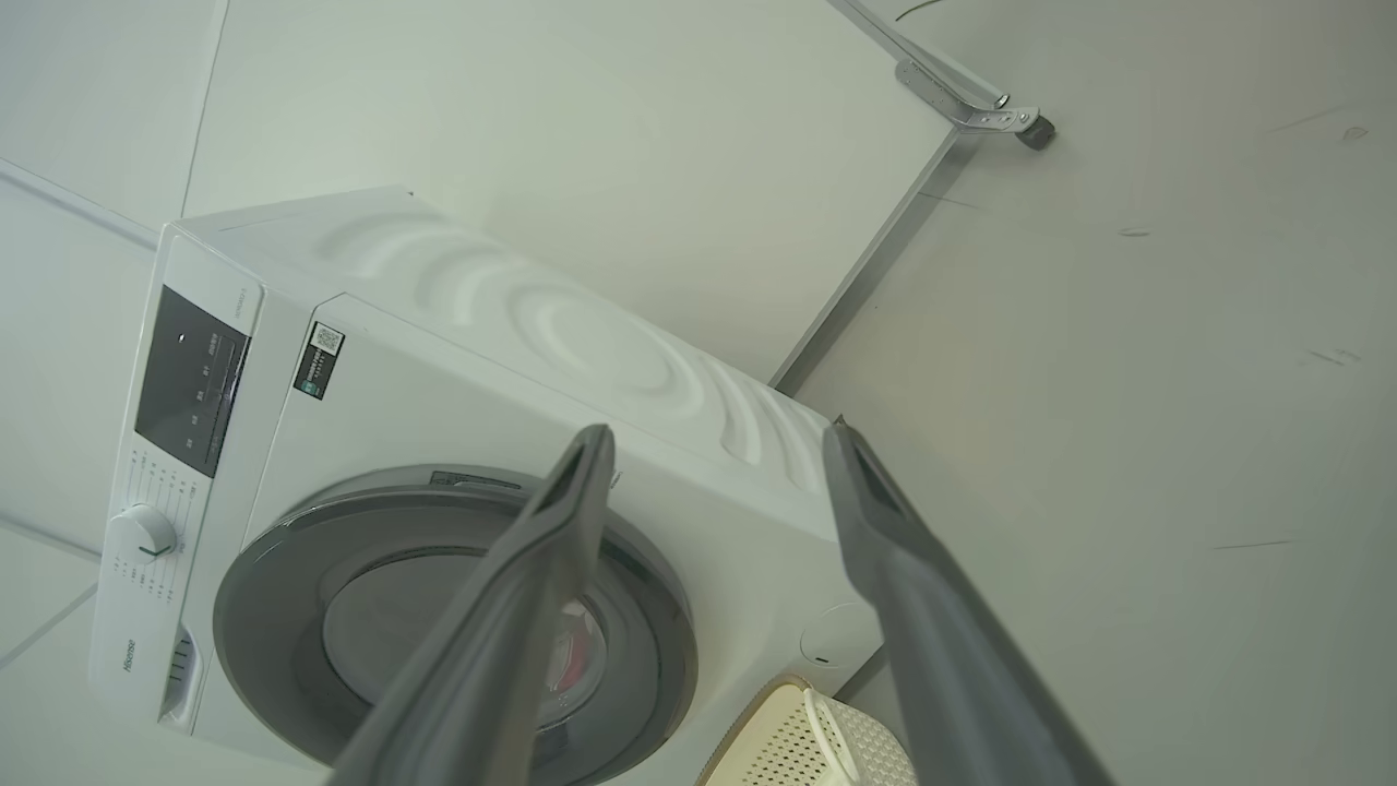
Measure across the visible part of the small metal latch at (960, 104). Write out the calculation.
Real size ≈ 25.8 cm
Endpoints: (901, 82), (1049, 139)
Size in pixels = √((1049 − 901)² + (139 − 82)²) = 159 px
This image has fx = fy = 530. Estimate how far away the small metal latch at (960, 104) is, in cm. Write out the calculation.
Distance = focal length × real size ÷ size in pixels = 530 × 25.8 ÷ 159 = 86.0 cm
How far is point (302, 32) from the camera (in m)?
0.750
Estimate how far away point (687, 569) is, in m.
0.553
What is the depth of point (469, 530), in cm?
47.1
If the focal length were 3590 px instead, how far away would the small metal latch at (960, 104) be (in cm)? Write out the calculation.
Distance = focal length × real size ÷ size in pixels = 3590 × 25.8 ÷ 159 = 582.5 cm
